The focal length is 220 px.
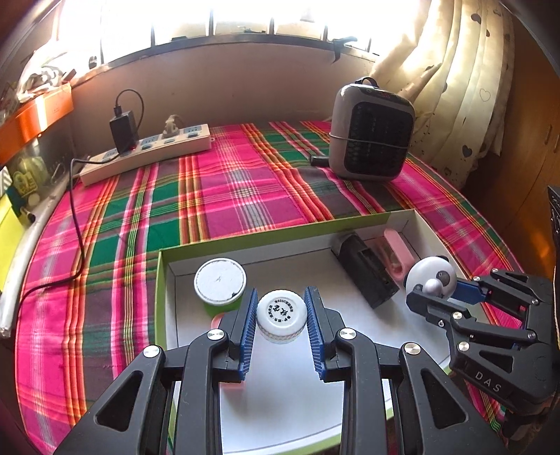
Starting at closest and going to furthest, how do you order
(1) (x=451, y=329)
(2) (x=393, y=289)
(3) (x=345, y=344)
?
(3) (x=345, y=344) → (1) (x=451, y=329) → (2) (x=393, y=289)

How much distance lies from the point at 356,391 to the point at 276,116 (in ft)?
1.829

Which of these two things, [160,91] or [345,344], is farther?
[160,91]

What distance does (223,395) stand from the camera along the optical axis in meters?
0.108

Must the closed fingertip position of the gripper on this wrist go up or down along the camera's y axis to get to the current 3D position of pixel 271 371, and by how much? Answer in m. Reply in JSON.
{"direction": "down", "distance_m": 0.053}

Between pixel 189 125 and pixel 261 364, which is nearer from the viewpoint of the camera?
pixel 261 364

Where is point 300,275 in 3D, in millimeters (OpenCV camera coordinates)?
(17, 31, 175)

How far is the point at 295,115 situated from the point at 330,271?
464mm

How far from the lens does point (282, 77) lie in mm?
414

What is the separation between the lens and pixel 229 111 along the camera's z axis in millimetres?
442

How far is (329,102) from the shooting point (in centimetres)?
48.3

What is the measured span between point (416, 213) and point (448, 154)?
2.263 ft

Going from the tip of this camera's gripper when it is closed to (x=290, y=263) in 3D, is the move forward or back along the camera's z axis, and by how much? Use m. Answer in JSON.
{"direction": "forward", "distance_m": 0.052}

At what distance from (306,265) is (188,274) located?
0.328 feet

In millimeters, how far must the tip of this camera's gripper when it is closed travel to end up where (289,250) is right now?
56

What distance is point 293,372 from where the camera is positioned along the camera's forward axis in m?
0.123

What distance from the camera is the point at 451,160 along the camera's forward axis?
0.618m

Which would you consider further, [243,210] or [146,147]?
[146,147]

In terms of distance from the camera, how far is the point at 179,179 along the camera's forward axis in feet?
0.861

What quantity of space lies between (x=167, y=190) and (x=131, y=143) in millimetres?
151

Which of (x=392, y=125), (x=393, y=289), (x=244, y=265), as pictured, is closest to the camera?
(x=393, y=289)

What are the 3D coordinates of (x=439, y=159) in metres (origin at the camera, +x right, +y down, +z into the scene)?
(0.585, -0.288, 0.595)

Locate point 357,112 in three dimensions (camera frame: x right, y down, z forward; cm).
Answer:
(9.1, -14.7, 21.1)

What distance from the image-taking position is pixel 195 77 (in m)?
0.360

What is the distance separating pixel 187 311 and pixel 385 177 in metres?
0.292

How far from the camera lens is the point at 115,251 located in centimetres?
17.7

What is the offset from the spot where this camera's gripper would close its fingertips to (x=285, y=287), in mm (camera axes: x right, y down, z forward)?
(5, 4, 37)
